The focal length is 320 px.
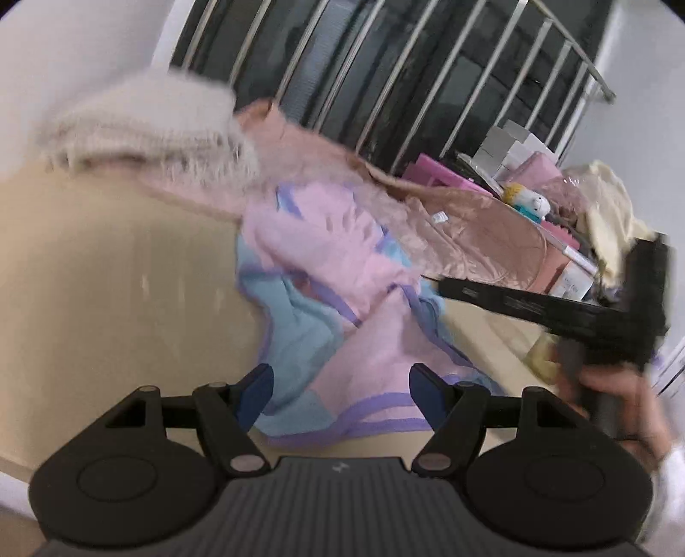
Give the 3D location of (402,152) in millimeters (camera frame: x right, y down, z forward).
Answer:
(181, -419, 893)

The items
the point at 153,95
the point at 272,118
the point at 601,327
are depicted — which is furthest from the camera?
the point at 272,118

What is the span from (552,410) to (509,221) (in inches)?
23.80

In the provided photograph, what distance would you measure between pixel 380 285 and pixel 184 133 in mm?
326

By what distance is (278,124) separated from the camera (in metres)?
0.72

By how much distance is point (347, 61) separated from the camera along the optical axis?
0.68 metres

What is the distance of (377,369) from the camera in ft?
0.82

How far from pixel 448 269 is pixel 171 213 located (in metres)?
0.41

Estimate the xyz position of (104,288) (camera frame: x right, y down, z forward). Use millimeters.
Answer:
(-182, -3, 196)

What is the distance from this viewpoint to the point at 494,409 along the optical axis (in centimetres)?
8.5

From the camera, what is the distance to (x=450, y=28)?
0.69m

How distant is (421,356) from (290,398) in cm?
14.0

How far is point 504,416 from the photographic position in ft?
0.27

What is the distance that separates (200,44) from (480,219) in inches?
33.01

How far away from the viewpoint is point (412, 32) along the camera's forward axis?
0.66 meters

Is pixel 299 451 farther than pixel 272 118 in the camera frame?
No

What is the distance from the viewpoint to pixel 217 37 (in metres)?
0.62

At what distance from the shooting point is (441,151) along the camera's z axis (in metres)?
0.92

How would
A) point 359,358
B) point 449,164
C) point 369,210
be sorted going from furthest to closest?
point 449,164 → point 369,210 → point 359,358

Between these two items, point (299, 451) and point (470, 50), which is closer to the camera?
point (299, 451)

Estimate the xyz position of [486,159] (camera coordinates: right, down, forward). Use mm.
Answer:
(441, -404, 846)

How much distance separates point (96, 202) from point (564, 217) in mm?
957

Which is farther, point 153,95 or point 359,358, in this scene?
point 153,95
